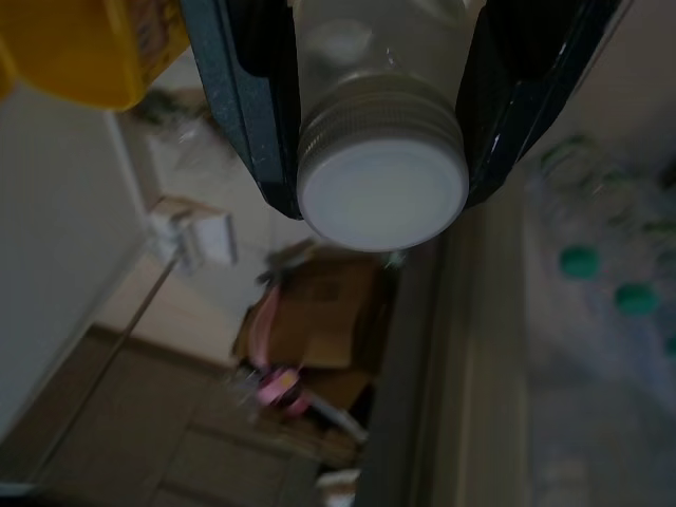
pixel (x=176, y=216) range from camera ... 1.25 metres.
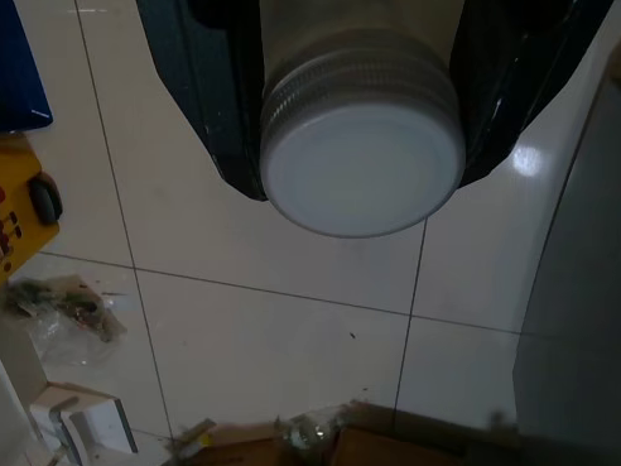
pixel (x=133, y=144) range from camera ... 0.93 metres.
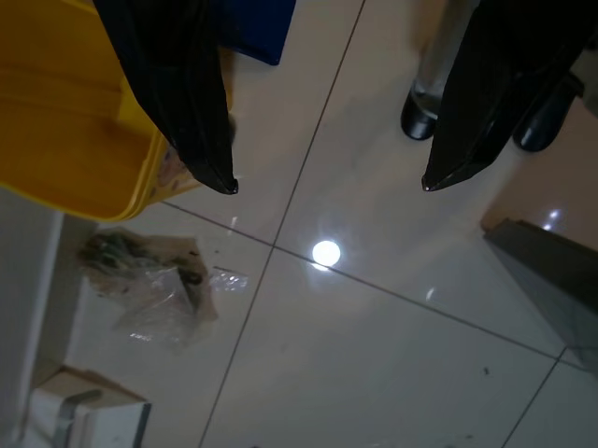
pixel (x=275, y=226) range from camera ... 0.73 metres.
